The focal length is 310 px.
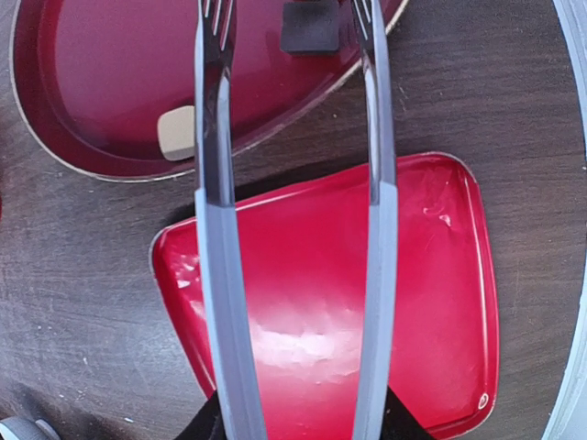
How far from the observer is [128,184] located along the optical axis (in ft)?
0.57

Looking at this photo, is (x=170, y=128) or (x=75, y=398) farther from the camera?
(x=75, y=398)

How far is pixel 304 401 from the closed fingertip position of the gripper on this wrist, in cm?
11.2

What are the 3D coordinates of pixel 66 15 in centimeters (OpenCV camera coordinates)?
(-18.3, -16.0, 16.1)

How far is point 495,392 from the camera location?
15.0 centimetres

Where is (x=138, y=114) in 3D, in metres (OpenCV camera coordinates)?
(-0.096, -0.062, 0.163)

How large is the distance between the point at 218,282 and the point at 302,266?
10.5 cm

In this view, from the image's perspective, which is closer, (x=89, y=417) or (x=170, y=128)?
(x=170, y=128)

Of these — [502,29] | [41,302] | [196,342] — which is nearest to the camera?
[502,29]

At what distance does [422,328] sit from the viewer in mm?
161

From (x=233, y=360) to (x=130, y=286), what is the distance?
162 mm

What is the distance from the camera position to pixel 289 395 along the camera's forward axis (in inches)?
7.15

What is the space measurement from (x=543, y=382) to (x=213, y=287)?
24.1cm

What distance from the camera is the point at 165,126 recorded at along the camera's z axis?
15.1 cm

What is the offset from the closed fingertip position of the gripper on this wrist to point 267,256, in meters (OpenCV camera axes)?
(-0.018, -0.034, 0.074)

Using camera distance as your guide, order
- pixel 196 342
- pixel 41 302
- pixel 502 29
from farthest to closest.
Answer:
pixel 41 302, pixel 196 342, pixel 502 29

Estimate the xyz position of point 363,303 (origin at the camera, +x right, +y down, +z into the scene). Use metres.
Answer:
(0.036, 0.047, 0.164)

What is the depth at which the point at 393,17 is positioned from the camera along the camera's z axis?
0.370 feet

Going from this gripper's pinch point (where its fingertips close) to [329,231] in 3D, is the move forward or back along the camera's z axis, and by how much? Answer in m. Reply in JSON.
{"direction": "forward", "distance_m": 0.067}

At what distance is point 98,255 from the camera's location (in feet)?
0.62

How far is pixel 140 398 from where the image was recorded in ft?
0.68

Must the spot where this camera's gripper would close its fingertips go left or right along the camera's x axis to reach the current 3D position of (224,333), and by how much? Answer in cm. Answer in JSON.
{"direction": "left", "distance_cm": 1.7}

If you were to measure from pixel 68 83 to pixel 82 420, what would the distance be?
13.18 inches

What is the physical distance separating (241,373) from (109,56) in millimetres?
206

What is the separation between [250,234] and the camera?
0.17 meters

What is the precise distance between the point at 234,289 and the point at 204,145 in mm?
31

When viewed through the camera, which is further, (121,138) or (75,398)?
(75,398)
